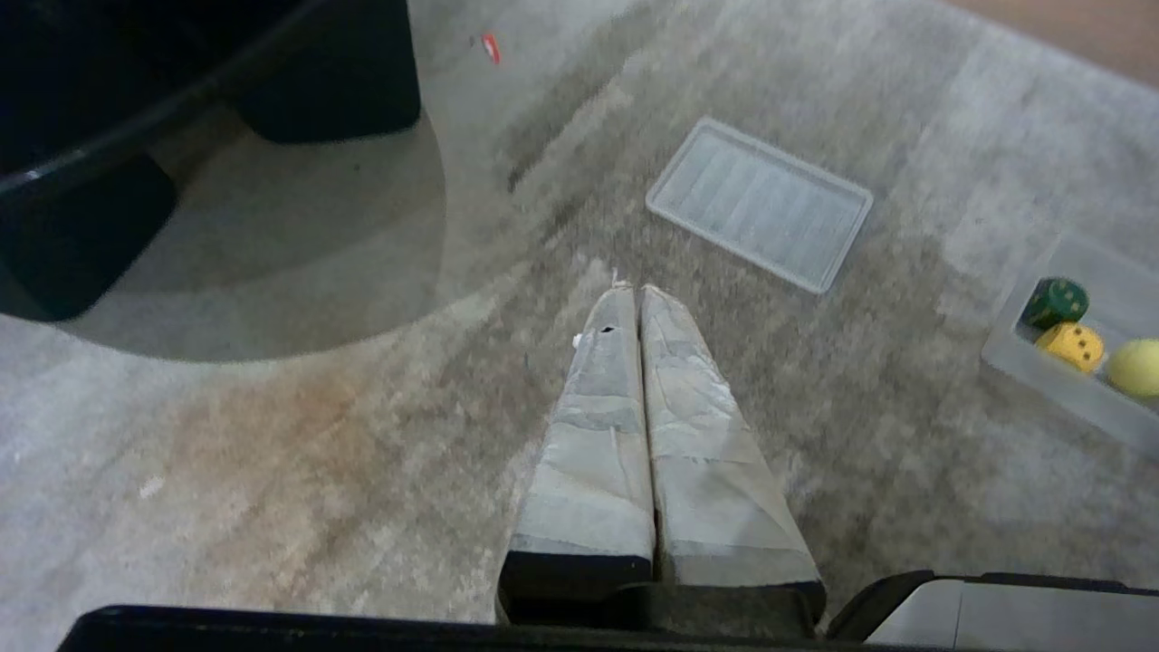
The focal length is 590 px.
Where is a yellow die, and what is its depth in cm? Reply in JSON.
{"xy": [1072, 342], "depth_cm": 66.8}
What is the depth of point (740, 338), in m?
0.734
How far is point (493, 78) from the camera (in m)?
0.907
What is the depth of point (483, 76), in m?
0.909
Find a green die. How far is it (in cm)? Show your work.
Location: (1060, 302)
Edges: (1045, 329), (1070, 280)
Size in the image = sqrt((1070 - 1045)^2 + (329 - 280)^2) = 55 px
Physical size ≈ 6.2 cm
Depth = focal length * physical size / size in the image = 590 * 6.2 / 55 = 66.5 cm
